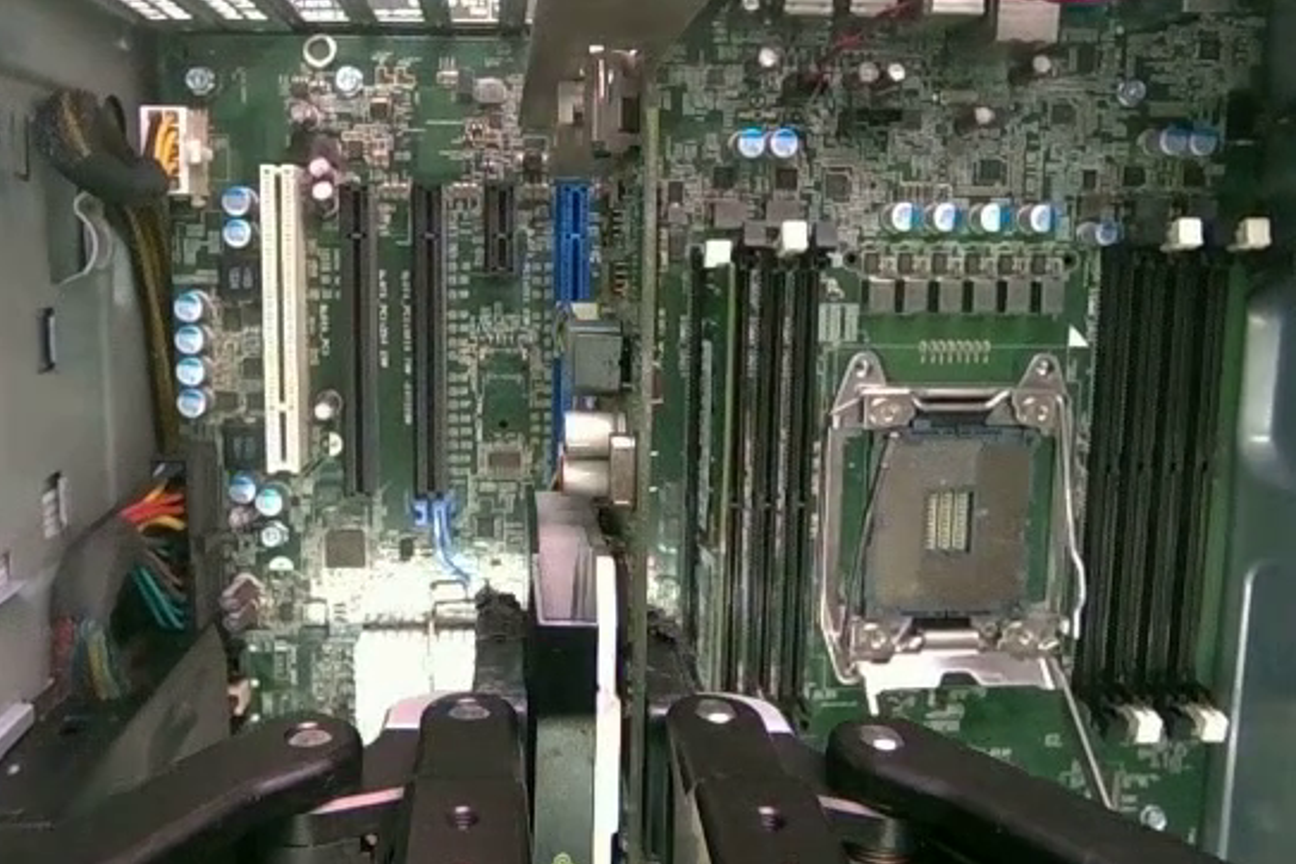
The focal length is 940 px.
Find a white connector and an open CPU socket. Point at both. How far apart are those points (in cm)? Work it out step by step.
White connector: at (280, 340), depth ≈ 26.2 cm
Open CPU socket: at (953, 526), depth ≈ 28.5 cm
Difference in the image plane ≈ 20.6 cm
Depth difference = 28.5 - 26.2 = 2.3 cm
Distance = √(difference in the image plane² + depth difference²) = √(20.6² + 2.3²) = 20.7 cm
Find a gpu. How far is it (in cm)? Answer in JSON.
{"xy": [571, 626], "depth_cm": 12.2}
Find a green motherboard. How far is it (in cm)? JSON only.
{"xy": [488, 397], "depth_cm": 27.8}
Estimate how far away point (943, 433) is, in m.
0.281
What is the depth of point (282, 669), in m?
0.284
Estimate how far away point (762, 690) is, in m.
0.287
